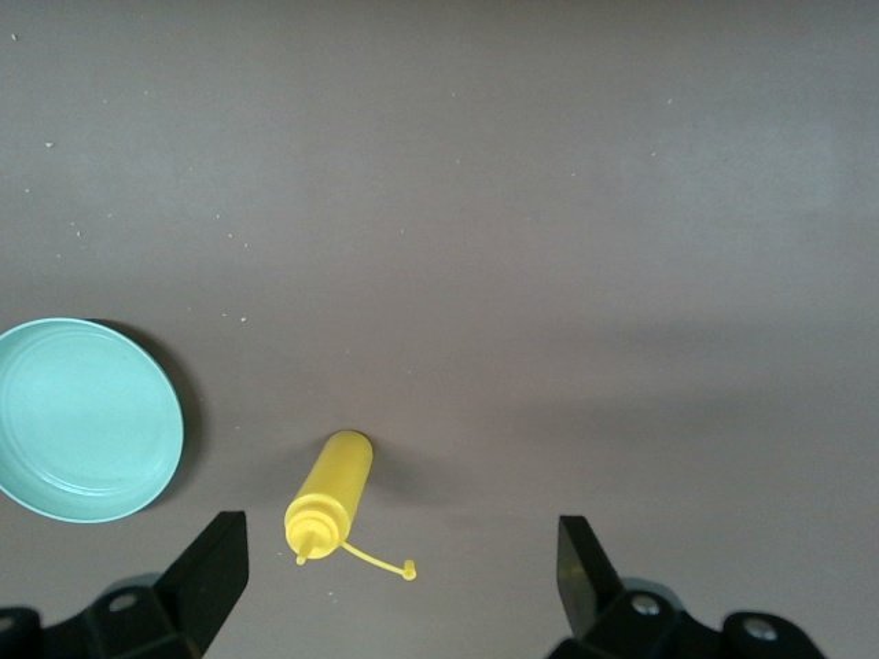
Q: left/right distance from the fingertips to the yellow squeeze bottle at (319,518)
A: For the yellow squeeze bottle at (319,518): 0.074 metres to the left.
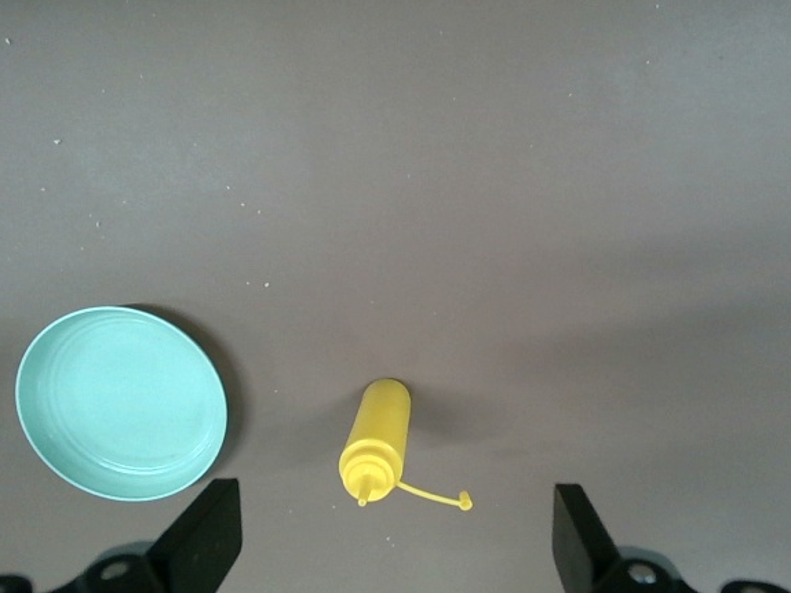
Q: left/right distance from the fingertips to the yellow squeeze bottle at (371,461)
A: For the yellow squeeze bottle at (371,461): 0.035 metres to the left.
